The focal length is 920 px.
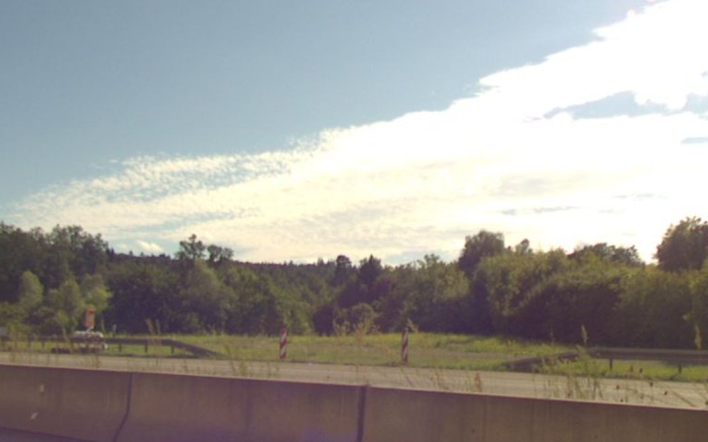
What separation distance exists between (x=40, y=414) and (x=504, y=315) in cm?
4098

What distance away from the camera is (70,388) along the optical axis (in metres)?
11.1

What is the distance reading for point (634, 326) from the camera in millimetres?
40978

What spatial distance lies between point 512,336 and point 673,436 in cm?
4984

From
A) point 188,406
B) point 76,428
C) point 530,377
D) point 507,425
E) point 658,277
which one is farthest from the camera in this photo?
point 658,277

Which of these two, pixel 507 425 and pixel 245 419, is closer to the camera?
pixel 507 425

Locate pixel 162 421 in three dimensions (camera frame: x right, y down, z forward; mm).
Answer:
(-2075, 2111, 9792)

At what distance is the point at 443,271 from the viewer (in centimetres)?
6973

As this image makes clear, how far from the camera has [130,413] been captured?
1020 cm

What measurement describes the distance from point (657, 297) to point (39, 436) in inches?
1325

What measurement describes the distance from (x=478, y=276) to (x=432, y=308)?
35.0 feet

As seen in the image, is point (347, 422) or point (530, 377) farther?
point (530, 377)

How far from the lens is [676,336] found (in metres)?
39.3

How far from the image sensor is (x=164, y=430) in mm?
9637

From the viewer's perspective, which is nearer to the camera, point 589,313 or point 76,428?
point 76,428

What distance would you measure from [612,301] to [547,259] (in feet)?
36.6

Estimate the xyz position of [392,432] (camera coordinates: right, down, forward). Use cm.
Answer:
(34, 176, 771)

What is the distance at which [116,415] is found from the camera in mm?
10364

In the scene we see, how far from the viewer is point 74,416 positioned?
1088 centimetres

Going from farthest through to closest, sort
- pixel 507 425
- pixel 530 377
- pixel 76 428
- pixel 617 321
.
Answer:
1. pixel 617 321
2. pixel 530 377
3. pixel 76 428
4. pixel 507 425

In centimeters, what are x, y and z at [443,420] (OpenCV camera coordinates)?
(75, 160, 742)

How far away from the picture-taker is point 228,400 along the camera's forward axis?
9.16 meters

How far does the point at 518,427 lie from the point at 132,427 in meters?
4.85
